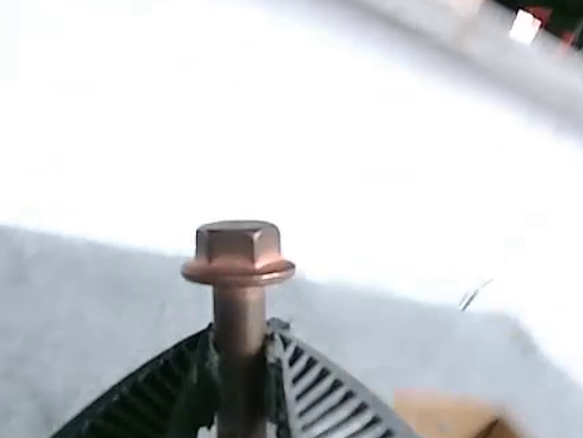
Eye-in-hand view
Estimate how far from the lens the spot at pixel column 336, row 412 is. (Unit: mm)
97 millimeters
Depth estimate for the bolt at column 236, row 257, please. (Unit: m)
0.111 meters
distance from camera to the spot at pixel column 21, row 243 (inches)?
17.2 inches
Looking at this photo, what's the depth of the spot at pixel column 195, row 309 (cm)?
47.7 centimeters
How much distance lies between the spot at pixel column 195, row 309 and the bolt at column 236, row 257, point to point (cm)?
37.7 centimeters
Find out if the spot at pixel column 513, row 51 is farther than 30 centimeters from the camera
yes
